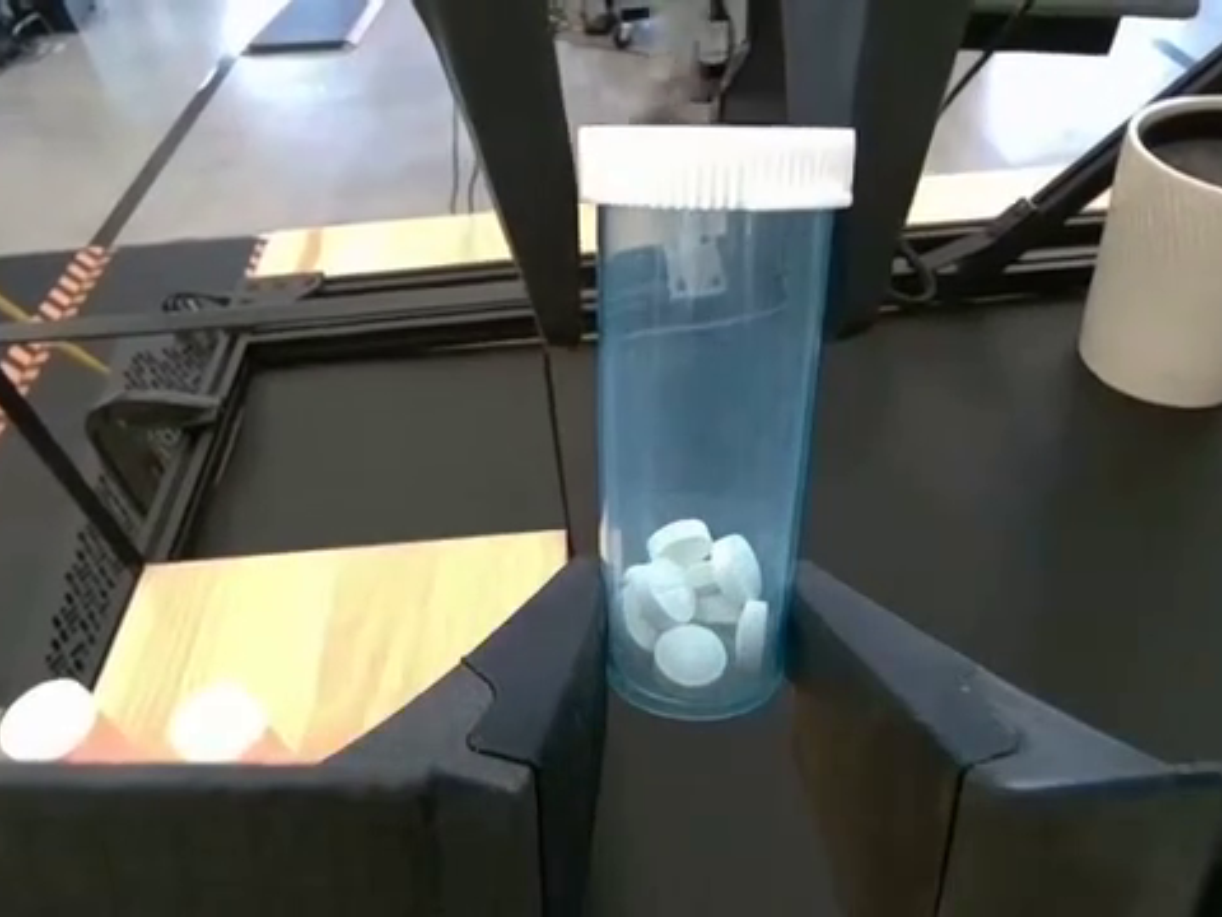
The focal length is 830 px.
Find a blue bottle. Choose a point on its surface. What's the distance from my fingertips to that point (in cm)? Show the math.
Where the fingertips would meet: pixel (691, 611), depth: about 11.0 cm
Blue bottle: pixel (719, 199), depth: about 8.0 cm
Forward = object depth - fingertip depth = 8.0 - 11.0 = -3.0 cm
Right of the fingertips: about 0.0 cm
Down from the fingertips: about -4.5 cm
Distance = sqrt(forward^2 + right^2 + down^2) = sqrt((-3.0)^2 + 0.0^2 + (-4.5)^2) = 5.4 cm
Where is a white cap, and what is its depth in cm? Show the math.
Pixel: (673, 166)
Opposite edges: (579, 168), (851, 168)
Apparent size = 851 - 579 = 272 px
True size: about 2.7 cm
Depth = focal length * true size / apparent size = 830 * 2.7 / 272 = 8.2 cm
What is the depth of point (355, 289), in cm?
59.8
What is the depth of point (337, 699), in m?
0.326
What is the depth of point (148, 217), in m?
2.580
